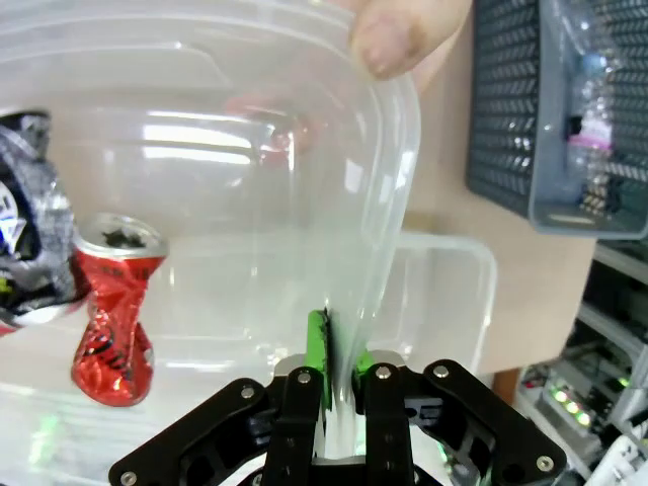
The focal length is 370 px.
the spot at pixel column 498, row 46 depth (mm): 289
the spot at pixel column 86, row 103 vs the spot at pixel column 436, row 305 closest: spot at pixel column 86, row 103
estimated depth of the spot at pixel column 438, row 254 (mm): 404
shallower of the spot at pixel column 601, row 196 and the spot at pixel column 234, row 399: spot at pixel column 234, row 399
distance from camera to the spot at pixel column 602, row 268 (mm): 1350
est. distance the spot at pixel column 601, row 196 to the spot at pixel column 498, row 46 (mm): 251
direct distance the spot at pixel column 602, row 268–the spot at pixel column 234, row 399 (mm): 1811
